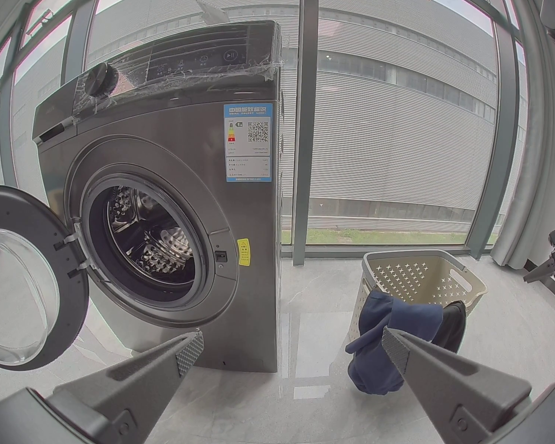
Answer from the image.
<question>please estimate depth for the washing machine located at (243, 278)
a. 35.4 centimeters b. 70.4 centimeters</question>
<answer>a</answer>
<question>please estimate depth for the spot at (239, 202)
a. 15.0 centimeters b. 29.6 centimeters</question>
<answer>b</answer>
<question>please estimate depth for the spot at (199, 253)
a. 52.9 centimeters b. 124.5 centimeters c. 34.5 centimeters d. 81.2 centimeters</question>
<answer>c</answer>
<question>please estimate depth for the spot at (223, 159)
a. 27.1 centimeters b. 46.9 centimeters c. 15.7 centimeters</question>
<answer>a</answer>
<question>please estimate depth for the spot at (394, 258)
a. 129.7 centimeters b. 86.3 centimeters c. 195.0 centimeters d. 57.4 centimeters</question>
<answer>d</answer>
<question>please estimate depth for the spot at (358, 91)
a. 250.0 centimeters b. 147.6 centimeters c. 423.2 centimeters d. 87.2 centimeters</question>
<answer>d</answer>
